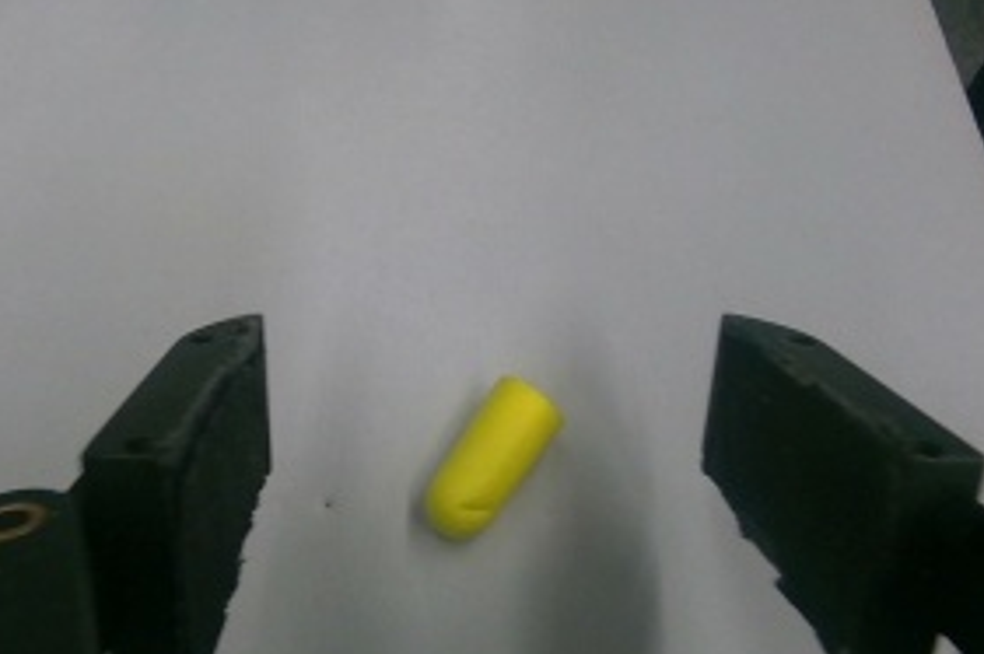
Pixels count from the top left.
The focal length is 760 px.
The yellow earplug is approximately one centimetre in width.
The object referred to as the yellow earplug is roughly three centimetres long.
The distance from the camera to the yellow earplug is twelve centimetres.
